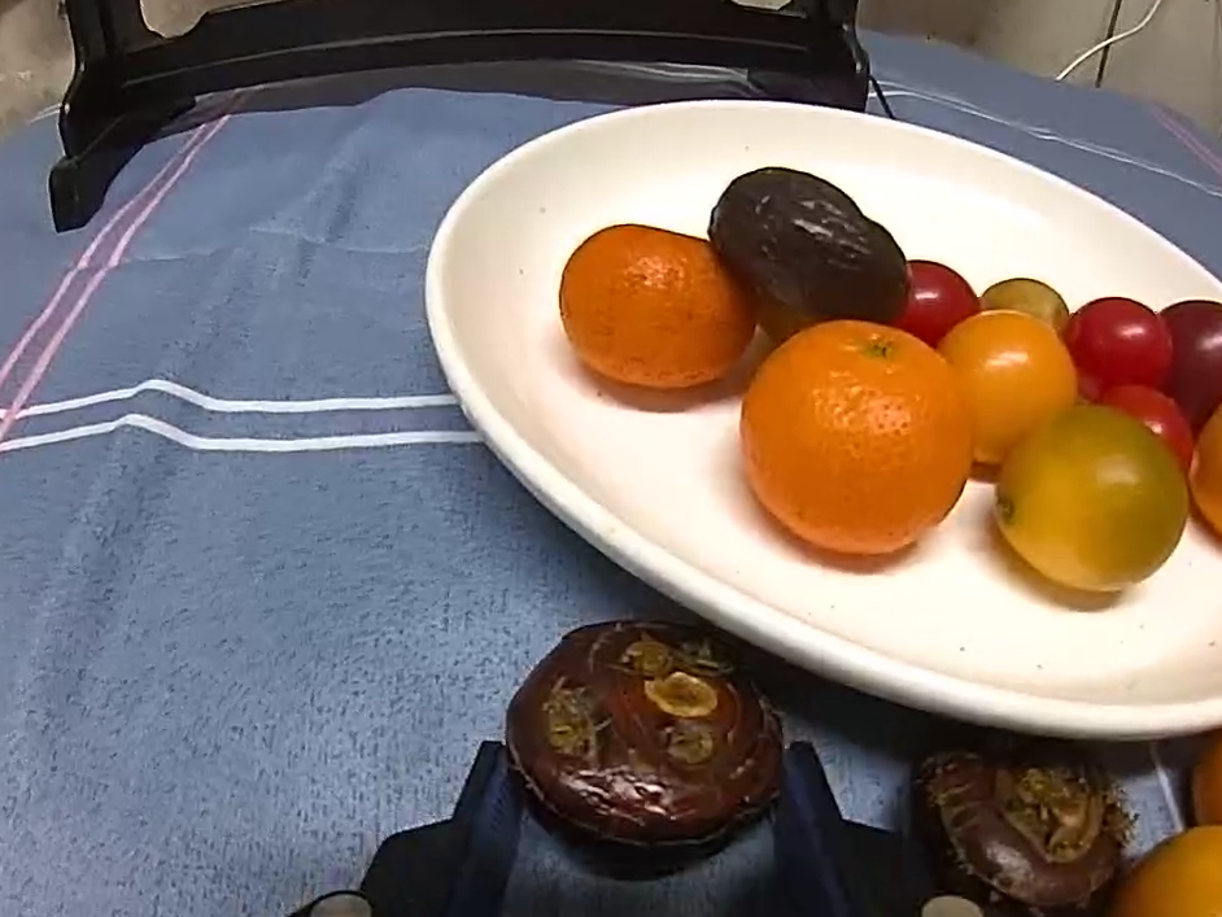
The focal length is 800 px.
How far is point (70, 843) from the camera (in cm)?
10.5
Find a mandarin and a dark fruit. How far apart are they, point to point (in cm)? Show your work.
Mandarin: at (852, 415), depth ≈ 13.2 cm
Dark fruit: at (1213, 345), depth ≈ 16.9 cm
Difference in the image plane ≈ 12.3 cm
Depth difference = 16.9 − 13.2 = 3.7 cm
Distance = √(difference in the image plane² + depth difference²) = √(12.3² + 3.7²) = 12.8 cm
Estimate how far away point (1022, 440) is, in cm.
14.5
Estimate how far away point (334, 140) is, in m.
0.28
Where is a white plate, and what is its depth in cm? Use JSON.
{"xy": [1213, 637], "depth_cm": 14.3}
